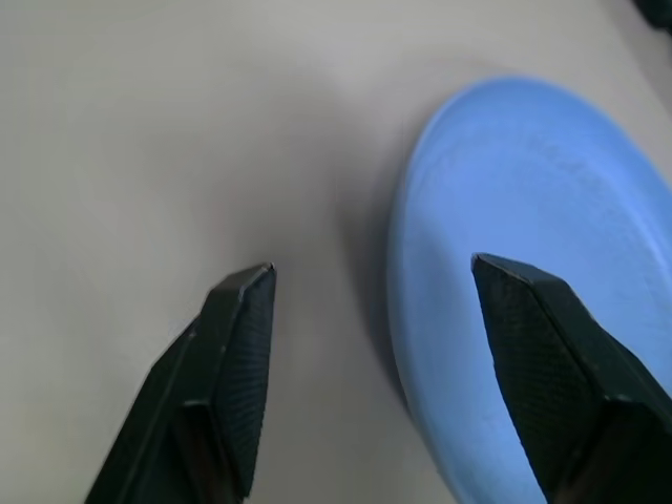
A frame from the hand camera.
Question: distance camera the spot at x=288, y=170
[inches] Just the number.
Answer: 5.2

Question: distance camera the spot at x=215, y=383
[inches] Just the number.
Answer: 2.4

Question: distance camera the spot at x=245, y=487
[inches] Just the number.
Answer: 2.8

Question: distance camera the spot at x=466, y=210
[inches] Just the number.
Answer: 6.4

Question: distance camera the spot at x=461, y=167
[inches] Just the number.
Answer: 6.5

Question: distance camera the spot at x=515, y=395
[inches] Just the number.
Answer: 3.1

